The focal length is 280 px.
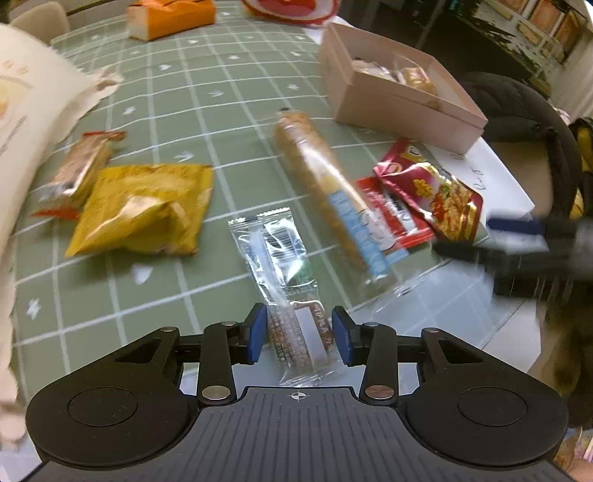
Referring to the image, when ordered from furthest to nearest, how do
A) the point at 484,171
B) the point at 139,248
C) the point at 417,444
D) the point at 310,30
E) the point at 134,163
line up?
1. the point at 310,30
2. the point at 484,171
3. the point at 134,163
4. the point at 139,248
5. the point at 417,444

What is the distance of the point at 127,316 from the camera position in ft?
0.490

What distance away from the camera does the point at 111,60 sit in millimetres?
289

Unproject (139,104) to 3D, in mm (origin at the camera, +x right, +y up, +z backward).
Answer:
(-175, 155, -243)

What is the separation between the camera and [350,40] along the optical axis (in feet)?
1.113

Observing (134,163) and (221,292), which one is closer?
(221,292)

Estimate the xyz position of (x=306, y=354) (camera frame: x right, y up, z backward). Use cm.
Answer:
(0.5, -6.3, -14.9)

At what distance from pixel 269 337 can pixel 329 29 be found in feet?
1.329

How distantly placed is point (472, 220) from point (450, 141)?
0.122 meters

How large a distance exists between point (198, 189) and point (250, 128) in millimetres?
98

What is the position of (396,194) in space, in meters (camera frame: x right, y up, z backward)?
(0.090, 0.045, -0.237)

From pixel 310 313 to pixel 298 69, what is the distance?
0.338 meters

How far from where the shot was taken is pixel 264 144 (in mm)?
243

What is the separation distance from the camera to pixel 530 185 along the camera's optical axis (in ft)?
1.609

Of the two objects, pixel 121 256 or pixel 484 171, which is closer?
pixel 121 256

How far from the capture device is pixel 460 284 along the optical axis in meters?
0.215

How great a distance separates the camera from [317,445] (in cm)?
4.4

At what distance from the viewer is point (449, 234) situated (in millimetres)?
233

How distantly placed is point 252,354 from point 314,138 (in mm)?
177

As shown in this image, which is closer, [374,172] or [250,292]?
[250,292]

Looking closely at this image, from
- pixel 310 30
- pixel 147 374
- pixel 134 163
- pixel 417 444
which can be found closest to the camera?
pixel 417 444

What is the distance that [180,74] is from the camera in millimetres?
283

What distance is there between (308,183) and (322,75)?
0.236 meters
